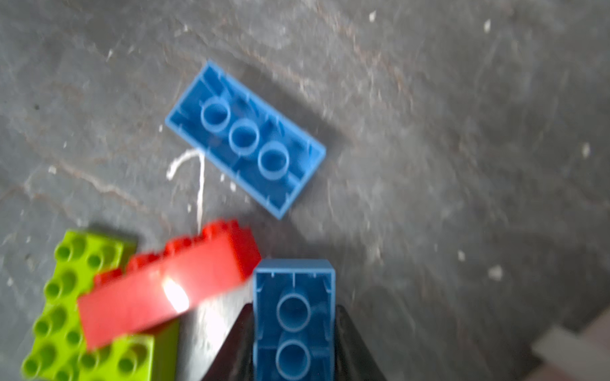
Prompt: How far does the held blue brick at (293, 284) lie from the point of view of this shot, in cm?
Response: 8.8 cm

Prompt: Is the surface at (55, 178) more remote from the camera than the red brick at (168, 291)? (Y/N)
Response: Y

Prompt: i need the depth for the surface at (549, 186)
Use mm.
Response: 111 mm

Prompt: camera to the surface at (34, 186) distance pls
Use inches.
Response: 4.6 in

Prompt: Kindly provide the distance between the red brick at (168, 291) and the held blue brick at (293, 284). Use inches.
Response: 1.8 in

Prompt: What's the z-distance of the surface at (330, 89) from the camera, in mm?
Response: 117 mm

